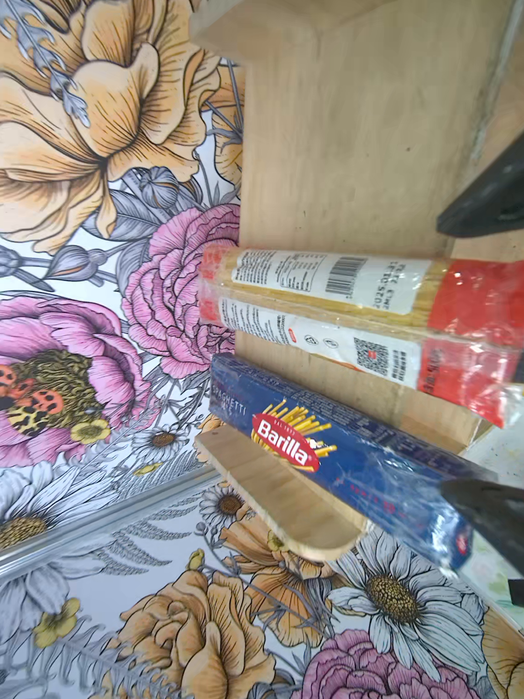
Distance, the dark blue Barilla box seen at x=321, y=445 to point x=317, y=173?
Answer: roughly 0.207 m
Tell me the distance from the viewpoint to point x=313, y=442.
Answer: roughly 0.231 m
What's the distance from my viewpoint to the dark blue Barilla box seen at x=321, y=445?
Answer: roughly 0.225 m
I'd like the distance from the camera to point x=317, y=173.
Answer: roughly 0.236 m
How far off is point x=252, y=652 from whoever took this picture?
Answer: roughly 0.538 m
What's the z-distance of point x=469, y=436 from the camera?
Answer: roughly 0.385 m
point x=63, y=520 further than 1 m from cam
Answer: no
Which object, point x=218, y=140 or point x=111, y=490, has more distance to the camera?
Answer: point x=111, y=490
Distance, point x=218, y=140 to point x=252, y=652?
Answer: roughly 0.844 m
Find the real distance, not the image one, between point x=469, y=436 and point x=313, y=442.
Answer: roughly 0.269 m
